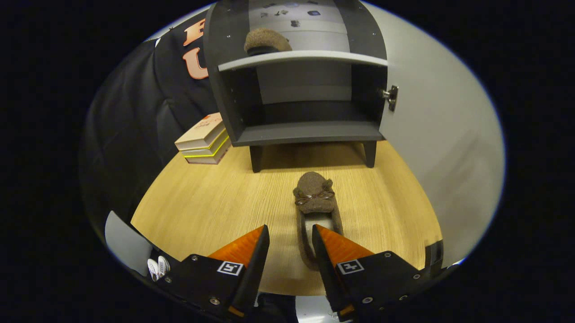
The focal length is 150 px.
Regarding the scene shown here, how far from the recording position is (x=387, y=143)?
16.70 inches

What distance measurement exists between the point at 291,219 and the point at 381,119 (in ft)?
1.042

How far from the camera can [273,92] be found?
0.464 meters

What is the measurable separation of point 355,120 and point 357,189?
0.663 ft

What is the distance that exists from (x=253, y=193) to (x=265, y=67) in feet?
1.526

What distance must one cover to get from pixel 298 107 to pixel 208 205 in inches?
16.69

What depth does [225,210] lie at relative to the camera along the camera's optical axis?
308mm

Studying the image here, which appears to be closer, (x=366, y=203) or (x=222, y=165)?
(x=366, y=203)

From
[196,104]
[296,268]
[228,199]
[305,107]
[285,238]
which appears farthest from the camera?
[196,104]

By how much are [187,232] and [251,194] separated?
0.214 m

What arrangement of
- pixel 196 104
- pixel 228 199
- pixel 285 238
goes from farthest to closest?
pixel 196 104 → pixel 228 199 → pixel 285 238

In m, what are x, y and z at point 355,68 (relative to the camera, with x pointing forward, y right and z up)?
(0.331, 0.205, 0.361)

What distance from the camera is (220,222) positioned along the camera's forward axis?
0.285 metres

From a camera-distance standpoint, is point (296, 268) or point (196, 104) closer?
point (296, 268)

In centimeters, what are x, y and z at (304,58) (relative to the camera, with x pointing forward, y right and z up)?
(17.8, 2.3, 20.9)

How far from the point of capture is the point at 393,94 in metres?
0.188

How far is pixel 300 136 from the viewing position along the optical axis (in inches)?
12.06

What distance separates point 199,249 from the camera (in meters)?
0.232

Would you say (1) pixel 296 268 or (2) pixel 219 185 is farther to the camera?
(2) pixel 219 185

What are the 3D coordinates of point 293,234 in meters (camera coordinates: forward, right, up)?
(0.248, 0.005, -0.144)

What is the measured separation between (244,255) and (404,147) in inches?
11.06

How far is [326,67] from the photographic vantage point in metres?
0.379

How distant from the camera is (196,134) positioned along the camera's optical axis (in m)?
0.424
